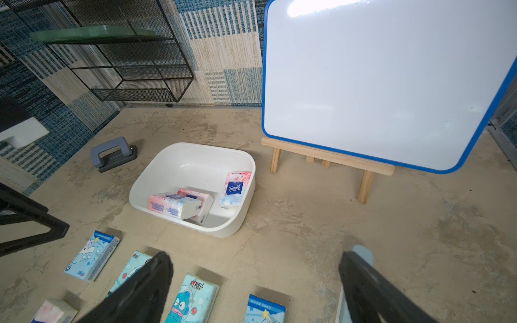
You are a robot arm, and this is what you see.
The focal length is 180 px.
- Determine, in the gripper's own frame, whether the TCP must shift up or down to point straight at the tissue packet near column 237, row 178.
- down
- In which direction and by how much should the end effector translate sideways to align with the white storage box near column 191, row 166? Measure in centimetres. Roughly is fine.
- 17 centimetres to the left
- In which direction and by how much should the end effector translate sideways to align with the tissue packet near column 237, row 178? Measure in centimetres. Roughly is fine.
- 4 centimetres to the left
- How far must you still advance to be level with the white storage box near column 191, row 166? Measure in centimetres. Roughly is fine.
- roughly 35 centimetres
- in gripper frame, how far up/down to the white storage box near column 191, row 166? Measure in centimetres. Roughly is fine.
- 14 centimetres down
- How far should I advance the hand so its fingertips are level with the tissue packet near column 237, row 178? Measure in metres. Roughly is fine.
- roughly 0.26 metres
